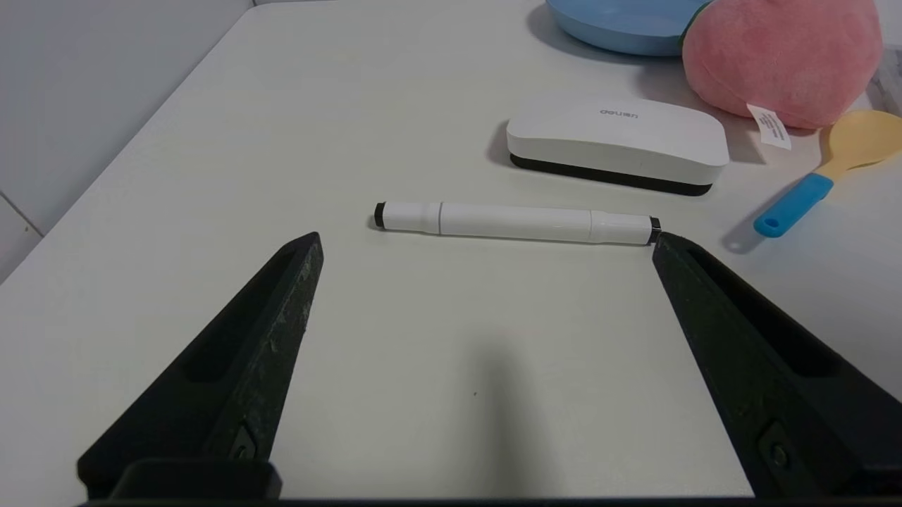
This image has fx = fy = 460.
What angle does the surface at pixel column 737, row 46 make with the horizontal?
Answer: 58°
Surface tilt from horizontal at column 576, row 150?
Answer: 86°
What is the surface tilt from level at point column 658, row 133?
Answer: 8°
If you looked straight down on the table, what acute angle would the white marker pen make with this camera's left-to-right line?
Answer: 7°
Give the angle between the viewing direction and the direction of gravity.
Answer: 44°
